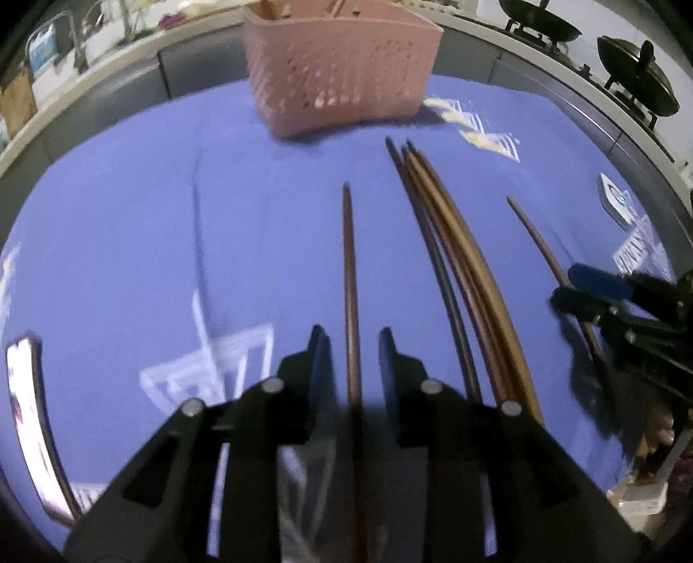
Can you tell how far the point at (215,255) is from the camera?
144 millimetres.
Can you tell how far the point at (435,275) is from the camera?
154 millimetres.
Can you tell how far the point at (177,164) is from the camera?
181 millimetres.
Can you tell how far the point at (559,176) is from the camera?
234 millimetres.
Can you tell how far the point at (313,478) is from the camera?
99 millimetres.
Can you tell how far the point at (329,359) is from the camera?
125 millimetres.
